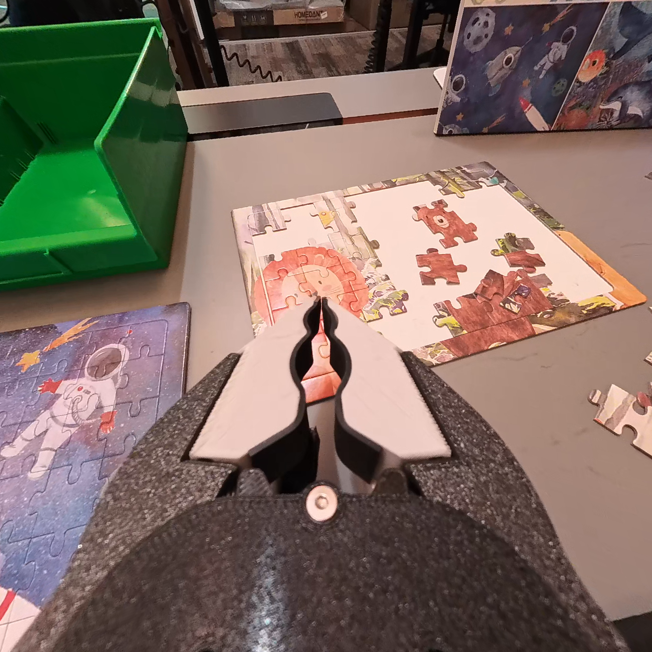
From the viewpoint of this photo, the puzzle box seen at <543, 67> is 12.3 in away.
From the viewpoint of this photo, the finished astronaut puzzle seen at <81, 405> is 6.9 in away.
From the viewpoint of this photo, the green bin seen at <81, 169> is 12.9 in away.
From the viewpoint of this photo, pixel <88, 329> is 8.1 in away.
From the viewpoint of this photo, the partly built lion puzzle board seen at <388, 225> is 10.5 in away.
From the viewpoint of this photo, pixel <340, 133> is 14.5 in away.
